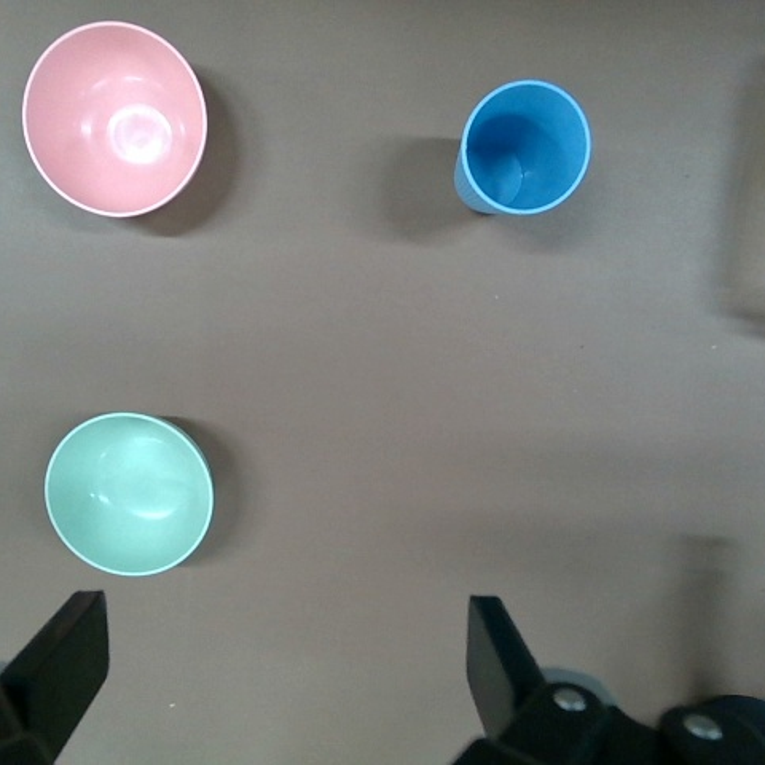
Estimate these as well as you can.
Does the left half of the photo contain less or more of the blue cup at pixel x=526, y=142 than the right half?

Less.

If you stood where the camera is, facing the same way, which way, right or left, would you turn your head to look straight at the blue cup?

Right.

